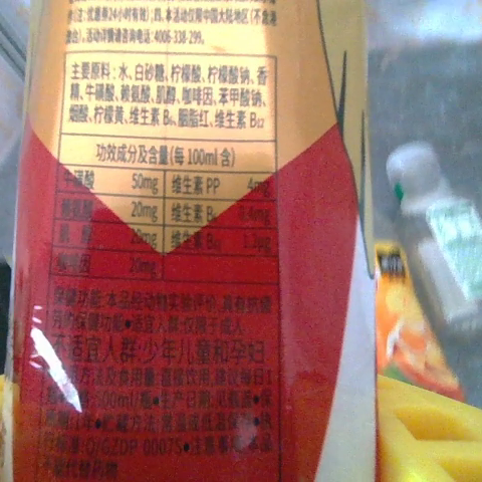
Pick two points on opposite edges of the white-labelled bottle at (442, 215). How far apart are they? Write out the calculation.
Actual size ≈ 16.5 cm
Opposite edges: (419, 142), (481, 333)
Size in the image = √((481 - 419)² + (333 - 142)²) = 201 px
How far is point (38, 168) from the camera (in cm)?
6.2
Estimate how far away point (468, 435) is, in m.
0.07
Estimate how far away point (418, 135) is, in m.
0.40
